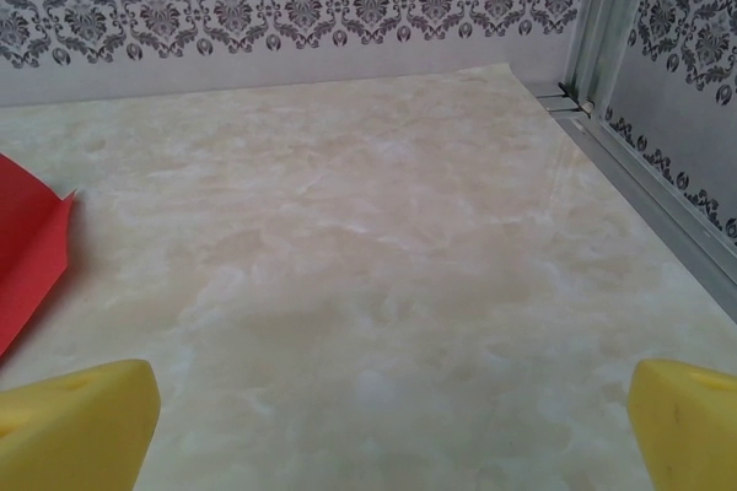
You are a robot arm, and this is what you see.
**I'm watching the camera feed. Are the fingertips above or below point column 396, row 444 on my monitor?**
above

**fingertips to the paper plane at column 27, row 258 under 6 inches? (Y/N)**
N

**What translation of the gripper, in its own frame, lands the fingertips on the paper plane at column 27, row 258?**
8.1 inches to the left, then 2.8 inches down, then 6.3 inches forward

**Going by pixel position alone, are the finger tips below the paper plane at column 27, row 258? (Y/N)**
Y

